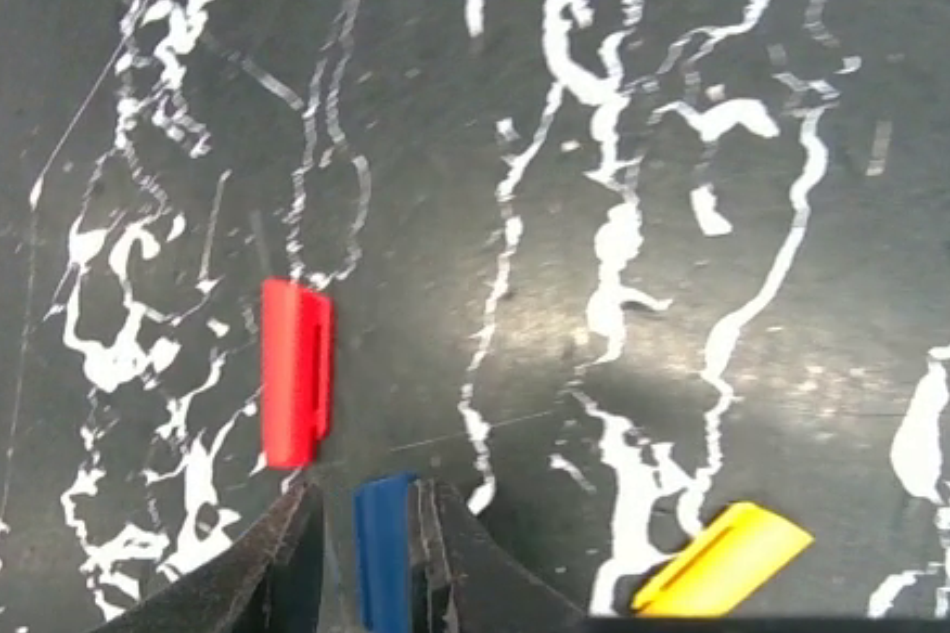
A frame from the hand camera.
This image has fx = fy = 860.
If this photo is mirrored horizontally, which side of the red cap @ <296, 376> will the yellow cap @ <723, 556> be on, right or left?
Left.
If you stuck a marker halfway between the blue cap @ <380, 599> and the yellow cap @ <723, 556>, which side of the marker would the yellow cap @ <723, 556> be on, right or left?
Right.
